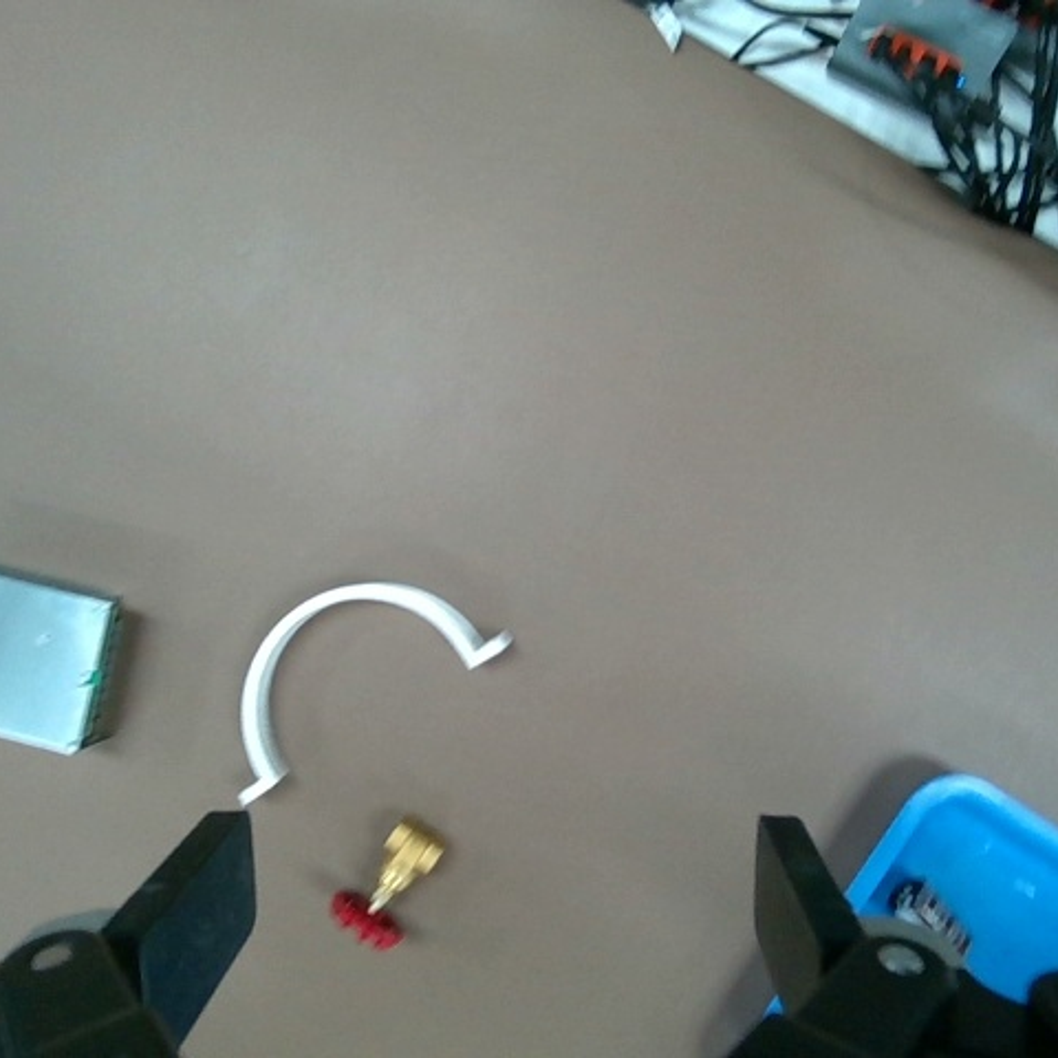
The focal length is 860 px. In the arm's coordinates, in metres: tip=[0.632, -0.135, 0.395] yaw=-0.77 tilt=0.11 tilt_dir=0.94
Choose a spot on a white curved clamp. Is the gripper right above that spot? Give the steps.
White curved clamp: at (258, 739)
Where the gripper would land: (554, 648)
Offset right in the picture ≈ -0.191 m
Offset up in the picture ≈ -0.053 m
Picture right, in the arm's axes = (cos(yaw), sin(yaw)) = (cos(-0.77), sin(-0.77)) = (0.718, -0.696)
Picture up, in the arm's axes = (-sin(yaw), cos(yaw)) = (0.696, 0.718)
Move = offset right · picture right + offset up · picture up = -0.191 · (0.718, -0.696) + (-0.053) · (0.696, 0.718) = (-0.174, 0.095) m
Target = tip + move = (0.632, -0.135) + (-0.174, 0.095) = (0.458, -0.040) m
Length of the move = √((-0.174)² + 0.095²) = 0.198 m
Lined up (within 0.02 m)? 0.198 ≥ 0.02, so no
